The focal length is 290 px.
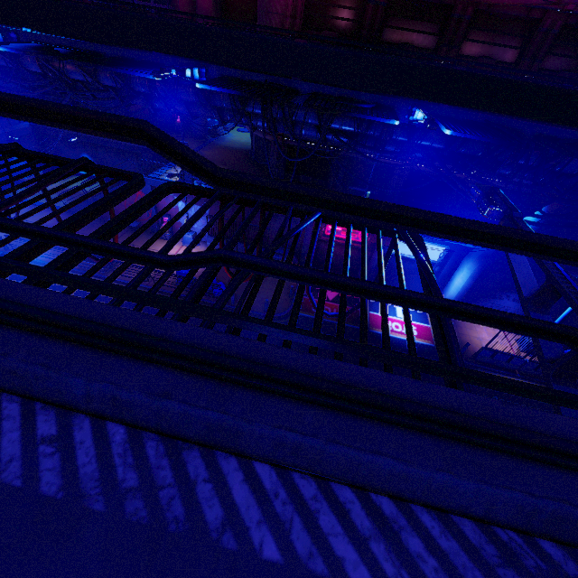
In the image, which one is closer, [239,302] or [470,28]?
[239,302]

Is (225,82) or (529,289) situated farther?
(225,82)

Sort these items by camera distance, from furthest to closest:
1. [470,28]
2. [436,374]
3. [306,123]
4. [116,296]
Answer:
[470,28] > [306,123] > [116,296] > [436,374]

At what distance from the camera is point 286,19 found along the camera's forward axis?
18.6 metres

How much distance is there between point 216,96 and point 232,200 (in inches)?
448

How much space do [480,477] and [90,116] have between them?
5.16 feet

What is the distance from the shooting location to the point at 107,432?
1114 mm

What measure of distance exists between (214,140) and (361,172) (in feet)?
54.6

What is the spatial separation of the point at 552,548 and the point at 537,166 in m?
14.6

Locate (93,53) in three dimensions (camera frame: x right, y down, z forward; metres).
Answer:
(-7.29, -8.78, 10.78)

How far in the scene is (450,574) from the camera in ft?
3.06

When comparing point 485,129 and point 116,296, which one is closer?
point 116,296

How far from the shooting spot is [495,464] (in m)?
1.07

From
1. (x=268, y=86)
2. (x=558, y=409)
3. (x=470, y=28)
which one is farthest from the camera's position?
(x=470, y=28)

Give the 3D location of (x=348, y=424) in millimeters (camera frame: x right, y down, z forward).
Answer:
(226, 520, 1105)

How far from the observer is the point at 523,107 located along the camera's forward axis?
0.47 meters

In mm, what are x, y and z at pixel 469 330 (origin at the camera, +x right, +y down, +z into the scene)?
(12664, 2952, 20312)

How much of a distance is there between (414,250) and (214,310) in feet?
7.60

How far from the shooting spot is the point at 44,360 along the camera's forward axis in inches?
45.0

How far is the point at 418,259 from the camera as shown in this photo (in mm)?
2646

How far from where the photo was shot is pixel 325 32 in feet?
61.7

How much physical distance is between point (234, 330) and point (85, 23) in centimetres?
155

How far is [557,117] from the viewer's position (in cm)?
47
